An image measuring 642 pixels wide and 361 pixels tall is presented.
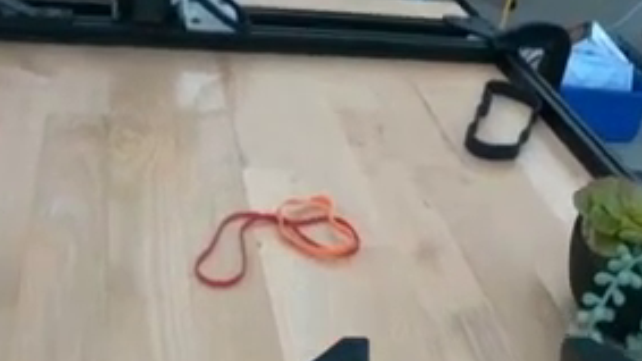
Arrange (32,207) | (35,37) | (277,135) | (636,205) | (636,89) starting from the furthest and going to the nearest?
1. (636,89)
2. (35,37)
3. (277,135)
4. (32,207)
5. (636,205)

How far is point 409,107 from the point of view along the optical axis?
672 millimetres

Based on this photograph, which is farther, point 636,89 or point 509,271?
point 636,89

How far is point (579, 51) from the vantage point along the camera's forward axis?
247.6 cm

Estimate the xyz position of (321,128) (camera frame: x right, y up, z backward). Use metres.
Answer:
(0.002, 0.042, -0.621)

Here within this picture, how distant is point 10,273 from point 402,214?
0.257 m

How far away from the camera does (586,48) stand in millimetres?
2495

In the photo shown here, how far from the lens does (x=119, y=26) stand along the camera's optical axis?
0.698 m

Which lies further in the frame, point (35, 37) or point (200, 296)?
point (35, 37)

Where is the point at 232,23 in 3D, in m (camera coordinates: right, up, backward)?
(-0.083, 0.150, -0.735)

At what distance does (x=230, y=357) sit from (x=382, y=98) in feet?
1.138

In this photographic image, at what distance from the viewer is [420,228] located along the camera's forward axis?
1.705 ft

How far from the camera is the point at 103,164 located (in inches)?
21.32

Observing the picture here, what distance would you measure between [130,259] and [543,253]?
0.917 feet

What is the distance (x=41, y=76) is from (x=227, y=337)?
1.092ft

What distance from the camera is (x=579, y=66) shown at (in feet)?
7.803

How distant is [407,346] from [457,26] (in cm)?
49.1

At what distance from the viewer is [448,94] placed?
70.4cm

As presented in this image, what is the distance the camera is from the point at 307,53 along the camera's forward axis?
2.422 ft

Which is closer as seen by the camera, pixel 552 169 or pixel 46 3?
pixel 552 169

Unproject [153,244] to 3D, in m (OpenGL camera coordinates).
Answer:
(-0.104, -0.041, -0.473)

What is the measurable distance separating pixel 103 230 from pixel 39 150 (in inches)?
4.14

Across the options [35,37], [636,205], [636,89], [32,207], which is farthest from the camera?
[636,89]
